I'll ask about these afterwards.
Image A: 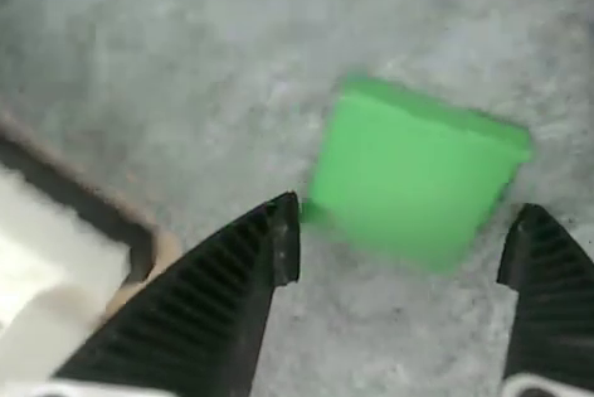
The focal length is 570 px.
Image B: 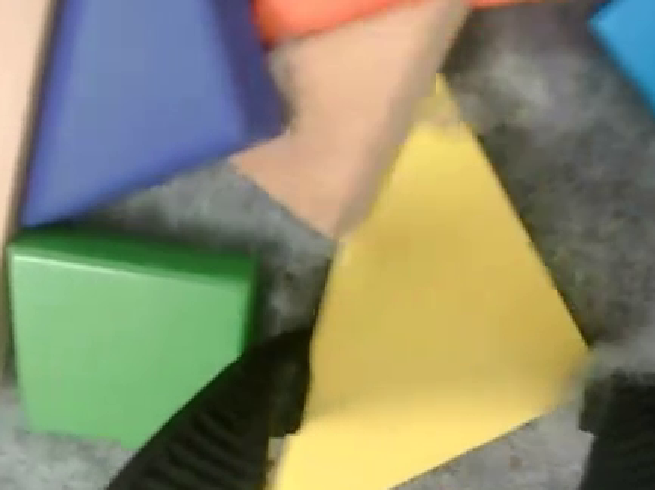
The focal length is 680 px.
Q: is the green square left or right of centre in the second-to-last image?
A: right
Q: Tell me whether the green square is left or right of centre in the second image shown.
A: left
